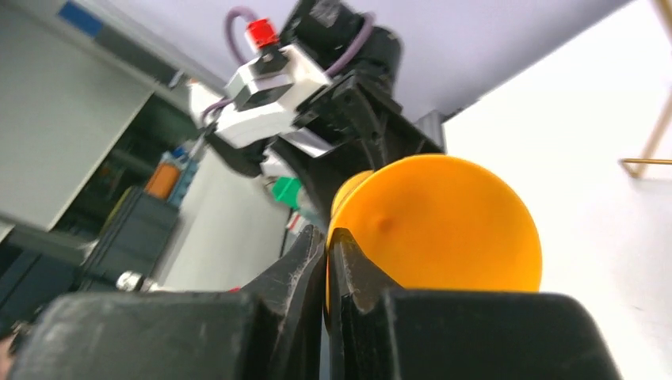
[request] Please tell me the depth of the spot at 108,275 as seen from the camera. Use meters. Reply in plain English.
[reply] Measured from the camera, the spot at 108,275 is 1.941 m away.
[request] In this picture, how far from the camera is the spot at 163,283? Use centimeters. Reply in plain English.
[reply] The depth of the spot at 163,283 is 212.7 cm.
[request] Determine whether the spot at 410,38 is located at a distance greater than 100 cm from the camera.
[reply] No.
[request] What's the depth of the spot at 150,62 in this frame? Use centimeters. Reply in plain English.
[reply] The estimated depth of the spot at 150,62 from the camera is 81.7 cm.
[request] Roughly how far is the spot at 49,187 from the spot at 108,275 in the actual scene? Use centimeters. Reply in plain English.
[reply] As the crow flies, the spot at 49,187 to the spot at 108,275 is 79.5 cm.
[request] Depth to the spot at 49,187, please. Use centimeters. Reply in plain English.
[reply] The camera is separated from the spot at 49,187 by 219.9 cm.
